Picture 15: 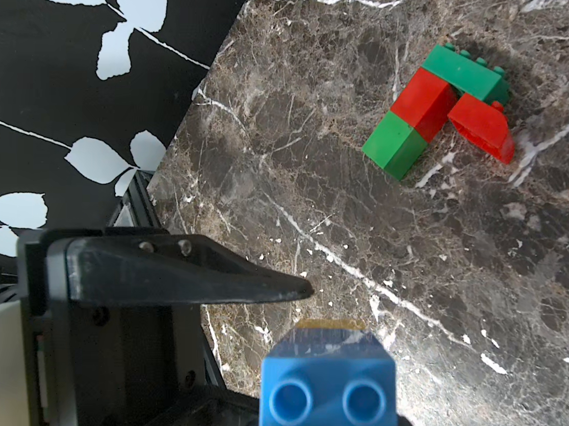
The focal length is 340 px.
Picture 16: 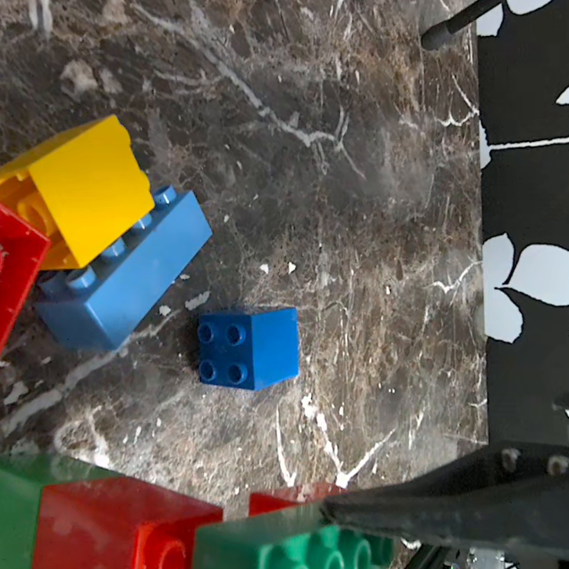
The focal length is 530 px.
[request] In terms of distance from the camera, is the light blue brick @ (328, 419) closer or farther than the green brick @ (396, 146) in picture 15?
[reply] closer
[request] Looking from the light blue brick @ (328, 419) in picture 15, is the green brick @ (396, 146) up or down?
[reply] up
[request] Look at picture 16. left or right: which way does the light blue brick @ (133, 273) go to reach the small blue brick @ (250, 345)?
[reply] right
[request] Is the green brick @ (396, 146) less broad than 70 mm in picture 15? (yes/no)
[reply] Yes.
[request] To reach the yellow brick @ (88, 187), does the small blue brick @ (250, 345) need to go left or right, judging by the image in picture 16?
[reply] left
